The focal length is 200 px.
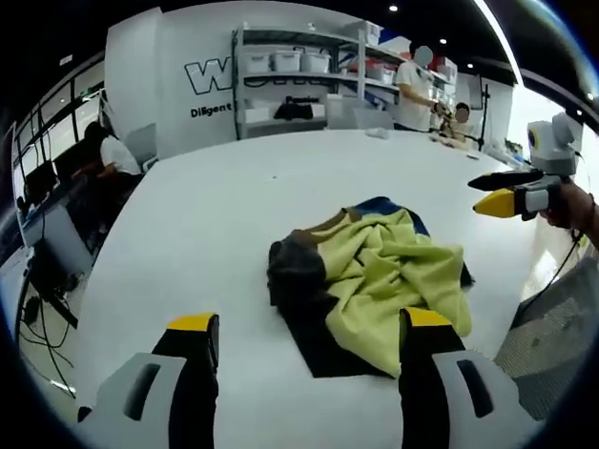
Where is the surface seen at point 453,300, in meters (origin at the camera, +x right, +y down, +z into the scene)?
(0.183, 0.092, 0.177)

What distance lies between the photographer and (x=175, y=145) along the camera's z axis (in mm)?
2017

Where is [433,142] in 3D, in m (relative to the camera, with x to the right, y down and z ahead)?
(0.930, -0.574, 1.101)

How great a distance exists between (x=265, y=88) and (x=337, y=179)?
2432 millimetres

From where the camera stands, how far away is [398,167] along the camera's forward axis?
2.017ft

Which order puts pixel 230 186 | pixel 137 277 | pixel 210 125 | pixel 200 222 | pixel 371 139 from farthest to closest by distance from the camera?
1. pixel 210 125
2. pixel 371 139
3. pixel 230 186
4. pixel 200 222
5. pixel 137 277

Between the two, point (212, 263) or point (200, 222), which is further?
point (200, 222)

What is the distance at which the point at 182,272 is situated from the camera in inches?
10.68

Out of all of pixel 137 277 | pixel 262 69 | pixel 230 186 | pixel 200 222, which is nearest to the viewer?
pixel 137 277

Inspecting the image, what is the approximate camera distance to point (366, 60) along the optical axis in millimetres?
2319

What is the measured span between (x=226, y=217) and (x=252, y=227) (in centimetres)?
6.8

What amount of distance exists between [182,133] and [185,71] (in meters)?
0.829

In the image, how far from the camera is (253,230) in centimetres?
35.1

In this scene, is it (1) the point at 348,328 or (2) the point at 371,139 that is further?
(2) the point at 371,139

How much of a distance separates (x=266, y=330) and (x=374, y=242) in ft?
0.599

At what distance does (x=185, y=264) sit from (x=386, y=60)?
3.837m

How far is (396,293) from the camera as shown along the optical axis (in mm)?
225

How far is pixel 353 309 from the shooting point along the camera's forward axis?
18.9 cm

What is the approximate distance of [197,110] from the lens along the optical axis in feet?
6.440

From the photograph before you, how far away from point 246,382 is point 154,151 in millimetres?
2066

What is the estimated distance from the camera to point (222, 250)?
0.311 metres

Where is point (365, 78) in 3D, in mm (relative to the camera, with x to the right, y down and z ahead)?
(871, -1960, 2092)
